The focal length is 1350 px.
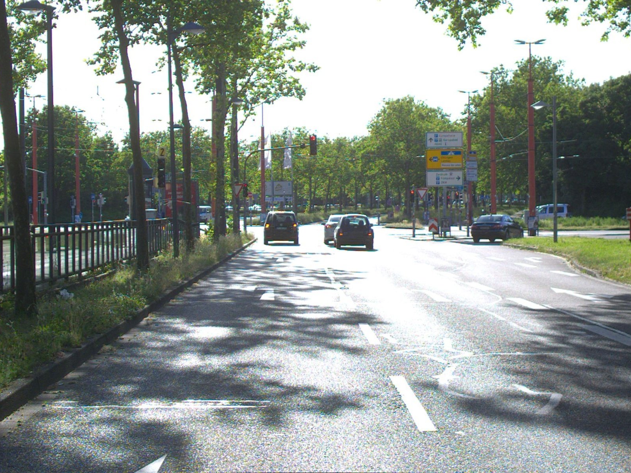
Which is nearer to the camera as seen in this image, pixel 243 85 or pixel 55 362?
pixel 55 362

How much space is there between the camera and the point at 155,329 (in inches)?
693

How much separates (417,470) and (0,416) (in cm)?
304

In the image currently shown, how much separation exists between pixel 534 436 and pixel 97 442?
302 cm

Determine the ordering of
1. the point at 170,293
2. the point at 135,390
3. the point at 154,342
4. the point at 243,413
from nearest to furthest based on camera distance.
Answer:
the point at 243,413 < the point at 135,390 < the point at 154,342 < the point at 170,293

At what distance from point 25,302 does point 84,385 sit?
18.9 ft

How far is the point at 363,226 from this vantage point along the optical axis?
194 ft

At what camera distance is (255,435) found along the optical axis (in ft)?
30.5

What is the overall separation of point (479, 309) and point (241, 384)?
10.1 meters

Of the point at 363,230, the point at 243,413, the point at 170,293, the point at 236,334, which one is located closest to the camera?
the point at 243,413

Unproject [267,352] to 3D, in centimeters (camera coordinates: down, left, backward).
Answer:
(126, 53, -1482)

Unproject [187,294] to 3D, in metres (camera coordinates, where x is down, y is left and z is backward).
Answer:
(1.02, 2.26, -23.79)

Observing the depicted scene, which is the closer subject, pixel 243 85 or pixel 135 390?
pixel 135 390

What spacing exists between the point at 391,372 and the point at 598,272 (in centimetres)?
2258

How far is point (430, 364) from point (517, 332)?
395 centimetres

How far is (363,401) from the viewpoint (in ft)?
36.1

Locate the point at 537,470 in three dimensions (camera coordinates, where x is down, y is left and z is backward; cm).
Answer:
(142, -135, -826)

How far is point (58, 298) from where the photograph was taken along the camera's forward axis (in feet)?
60.9

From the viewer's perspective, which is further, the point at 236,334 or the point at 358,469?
the point at 236,334

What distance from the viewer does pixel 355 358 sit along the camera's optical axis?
46.4 feet

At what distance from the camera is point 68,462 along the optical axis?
329 inches

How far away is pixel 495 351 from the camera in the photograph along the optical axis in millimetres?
15125

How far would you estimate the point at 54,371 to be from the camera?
462 inches
